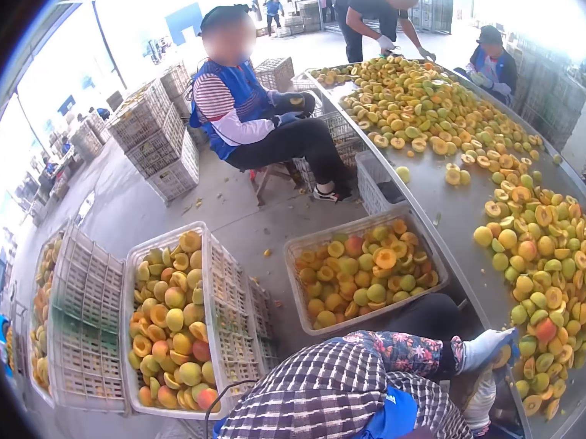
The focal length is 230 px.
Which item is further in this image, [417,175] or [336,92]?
[336,92]

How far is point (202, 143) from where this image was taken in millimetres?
1901

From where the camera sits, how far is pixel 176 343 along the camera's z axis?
46.9cm

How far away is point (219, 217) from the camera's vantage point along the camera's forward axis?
1430 mm

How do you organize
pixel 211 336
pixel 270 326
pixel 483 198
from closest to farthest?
pixel 211 336, pixel 483 198, pixel 270 326

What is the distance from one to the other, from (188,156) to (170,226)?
0.553 meters

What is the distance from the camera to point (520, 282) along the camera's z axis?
0.402 metres

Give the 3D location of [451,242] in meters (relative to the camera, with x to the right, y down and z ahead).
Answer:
(0.490, 0.068, 0.608)

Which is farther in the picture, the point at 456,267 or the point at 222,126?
the point at 222,126

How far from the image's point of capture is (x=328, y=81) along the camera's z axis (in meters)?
1.291

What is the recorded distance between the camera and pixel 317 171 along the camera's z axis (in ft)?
3.710

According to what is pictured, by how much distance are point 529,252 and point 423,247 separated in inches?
16.29

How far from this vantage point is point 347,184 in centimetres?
119.6

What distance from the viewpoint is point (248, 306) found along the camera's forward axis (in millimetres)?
754

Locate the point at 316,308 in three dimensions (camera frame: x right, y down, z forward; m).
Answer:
(0.080, 0.319, 0.796)

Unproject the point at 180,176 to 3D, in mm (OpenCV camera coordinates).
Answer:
(-824, -314, 1547)

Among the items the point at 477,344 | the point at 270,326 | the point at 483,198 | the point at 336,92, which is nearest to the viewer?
the point at 477,344

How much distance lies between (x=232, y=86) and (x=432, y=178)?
848 millimetres

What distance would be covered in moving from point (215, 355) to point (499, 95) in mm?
2143

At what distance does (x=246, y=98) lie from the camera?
2.877 feet

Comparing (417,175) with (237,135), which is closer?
(417,175)

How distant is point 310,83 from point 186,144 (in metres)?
1.124

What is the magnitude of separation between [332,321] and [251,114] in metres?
0.900
